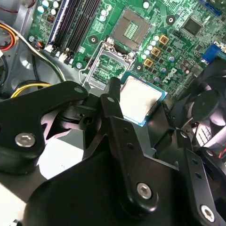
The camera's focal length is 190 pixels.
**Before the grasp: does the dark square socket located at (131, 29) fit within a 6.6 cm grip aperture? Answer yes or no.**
yes

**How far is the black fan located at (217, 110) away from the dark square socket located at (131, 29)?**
They're about 15.1 cm apart.

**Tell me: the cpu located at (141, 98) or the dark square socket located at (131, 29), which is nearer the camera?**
That's the cpu.

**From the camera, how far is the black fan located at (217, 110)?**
I'd estimate 17.8 cm.

